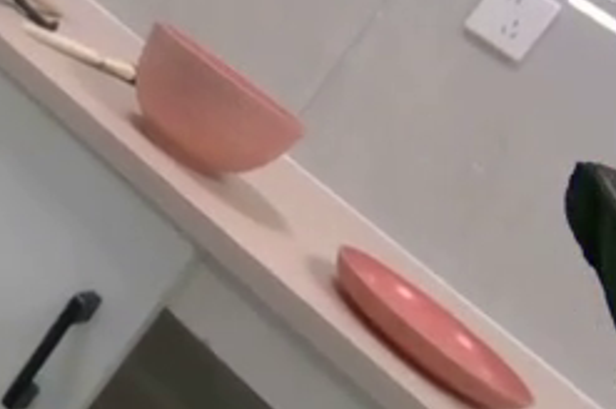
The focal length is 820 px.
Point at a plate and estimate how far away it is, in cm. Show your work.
Position in the image: (417, 325)
Endpoints: (336, 263), (518, 407)
Apparent span = √((518 − 336)² + (407 − 263)²) = 232 px
Real span ≈ 15.5 cm
Distance = focal length × real span ÷ apparent span = 820 × 15.5 ÷ 232 = 54.8 cm
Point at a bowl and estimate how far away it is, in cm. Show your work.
Position in the image: (223, 128)
Endpoints: (138, 64), (268, 161)
Apparent span = √((268 − 138)² + (161 − 64)²) = 162 px
Real span ≈ 12.2 cm
Distance = focal length × real span ÷ apparent span = 820 × 12.2 ÷ 162 = 61.8 cm
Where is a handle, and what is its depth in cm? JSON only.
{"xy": [83, 303], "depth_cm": 56.3}
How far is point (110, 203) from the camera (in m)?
0.568
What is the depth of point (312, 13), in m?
1.135
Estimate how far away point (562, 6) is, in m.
1.010
